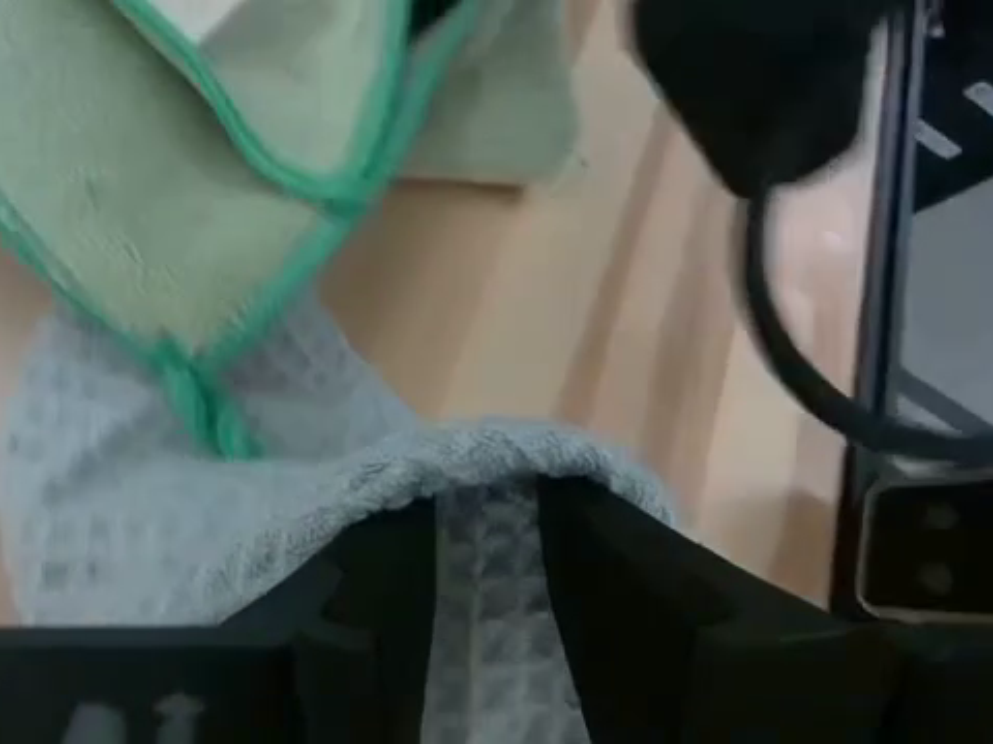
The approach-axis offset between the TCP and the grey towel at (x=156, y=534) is 1.5 centimeters.
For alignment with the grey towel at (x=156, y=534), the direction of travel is left.
